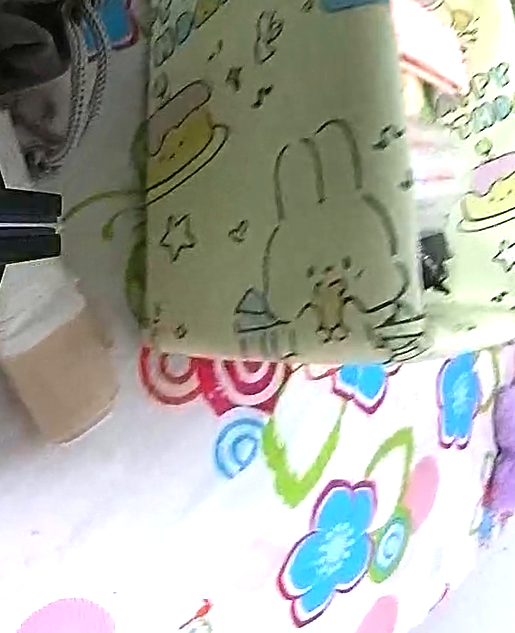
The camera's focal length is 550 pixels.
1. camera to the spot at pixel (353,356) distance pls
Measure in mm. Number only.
125
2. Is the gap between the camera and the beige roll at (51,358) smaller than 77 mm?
no
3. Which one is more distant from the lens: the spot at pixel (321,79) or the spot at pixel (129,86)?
spot at pixel (129,86)
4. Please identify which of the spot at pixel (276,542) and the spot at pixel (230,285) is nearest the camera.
spot at pixel (230,285)
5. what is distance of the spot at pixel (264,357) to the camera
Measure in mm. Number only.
143
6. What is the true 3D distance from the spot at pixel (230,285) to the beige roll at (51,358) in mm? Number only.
54
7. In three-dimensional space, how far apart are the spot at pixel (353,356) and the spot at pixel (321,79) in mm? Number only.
66
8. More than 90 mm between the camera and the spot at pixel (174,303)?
yes
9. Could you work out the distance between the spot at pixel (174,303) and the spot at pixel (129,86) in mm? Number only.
80
